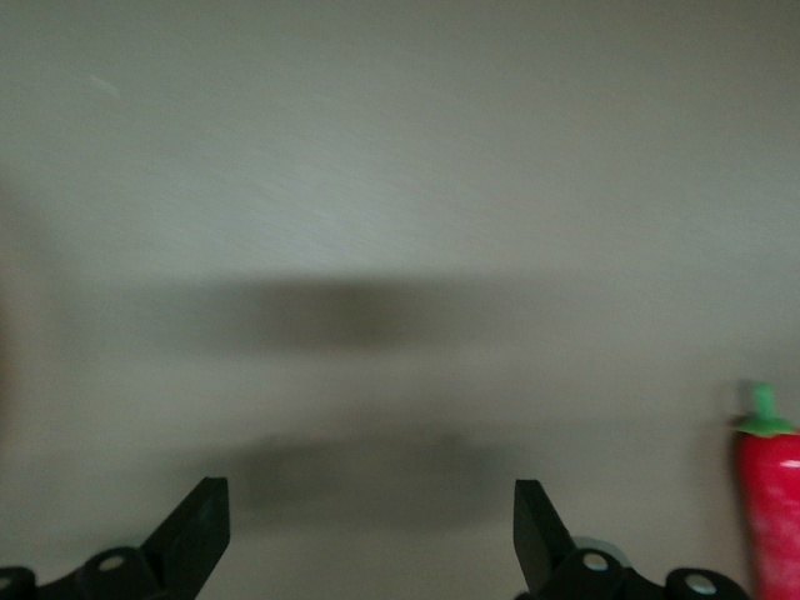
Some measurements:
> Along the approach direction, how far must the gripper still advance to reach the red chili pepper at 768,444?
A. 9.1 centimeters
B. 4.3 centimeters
B.
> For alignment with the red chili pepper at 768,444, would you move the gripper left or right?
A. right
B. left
A.
